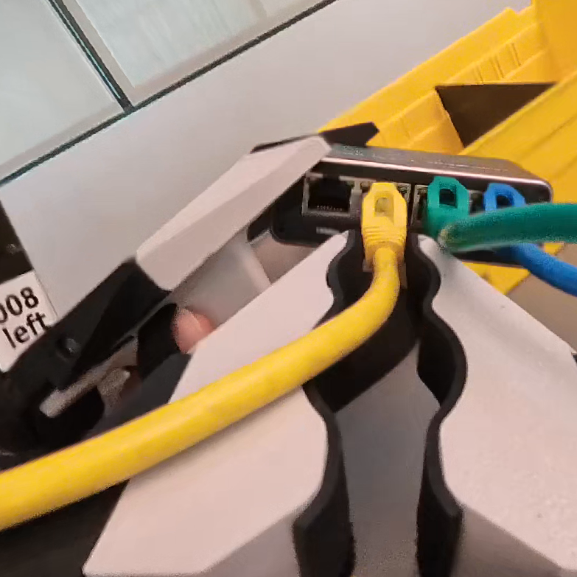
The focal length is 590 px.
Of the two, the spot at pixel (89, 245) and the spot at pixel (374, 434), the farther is the spot at pixel (89, 245).
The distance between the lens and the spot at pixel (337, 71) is 116.1 inches.
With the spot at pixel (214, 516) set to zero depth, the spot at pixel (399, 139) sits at 17.3 inches.
